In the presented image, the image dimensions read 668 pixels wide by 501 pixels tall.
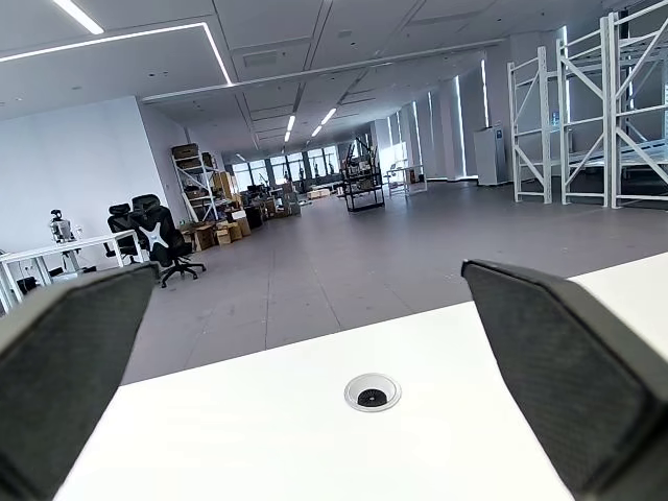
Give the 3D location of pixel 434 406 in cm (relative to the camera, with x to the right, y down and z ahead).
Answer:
(10.6, 14.9, 33.4)

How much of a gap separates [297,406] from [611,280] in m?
0.54

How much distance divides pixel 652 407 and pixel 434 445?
11.41 inches

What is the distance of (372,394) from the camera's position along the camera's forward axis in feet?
1.21

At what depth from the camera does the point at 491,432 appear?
29.1 centimetres

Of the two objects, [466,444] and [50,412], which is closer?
[50,412]

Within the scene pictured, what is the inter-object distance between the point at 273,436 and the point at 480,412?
0.21m

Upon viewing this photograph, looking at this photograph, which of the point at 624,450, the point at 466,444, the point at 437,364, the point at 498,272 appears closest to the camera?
the point at 624,450

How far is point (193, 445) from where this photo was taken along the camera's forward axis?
0.34m

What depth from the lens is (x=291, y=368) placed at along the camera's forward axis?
0.44 meters

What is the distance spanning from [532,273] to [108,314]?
0.320ft

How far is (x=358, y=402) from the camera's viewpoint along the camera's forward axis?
0.36 metres

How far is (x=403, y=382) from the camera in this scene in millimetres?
376

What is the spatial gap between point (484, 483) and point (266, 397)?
0.822ft

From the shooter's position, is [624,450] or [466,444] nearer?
[624,450]

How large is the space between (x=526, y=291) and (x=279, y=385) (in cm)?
39.2

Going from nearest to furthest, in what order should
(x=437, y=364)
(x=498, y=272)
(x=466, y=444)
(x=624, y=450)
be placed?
(x=624, y=450) → (x=498, y=272) → (x=466, y=444) → (x=437, y=364)

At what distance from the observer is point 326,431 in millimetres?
327

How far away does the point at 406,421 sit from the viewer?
1.057ft

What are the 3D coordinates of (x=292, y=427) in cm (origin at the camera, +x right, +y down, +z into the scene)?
(-4.5, 17.6, 34.3)

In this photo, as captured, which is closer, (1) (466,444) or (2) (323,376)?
(1) (466,444)

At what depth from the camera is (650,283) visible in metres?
0.48

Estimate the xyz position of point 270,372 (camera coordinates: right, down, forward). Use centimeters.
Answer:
(-8.9, 14.9, 44.2)
